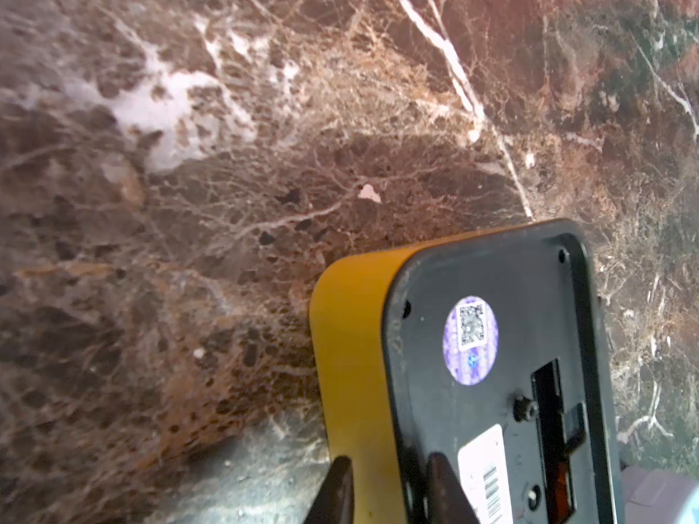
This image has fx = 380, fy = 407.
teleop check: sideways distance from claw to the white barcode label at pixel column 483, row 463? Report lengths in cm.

right: 2.8

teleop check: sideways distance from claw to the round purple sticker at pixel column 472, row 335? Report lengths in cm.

right: 2.5

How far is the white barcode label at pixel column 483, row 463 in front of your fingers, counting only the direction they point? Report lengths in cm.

1.1

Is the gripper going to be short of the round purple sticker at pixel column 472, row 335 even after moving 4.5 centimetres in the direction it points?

no

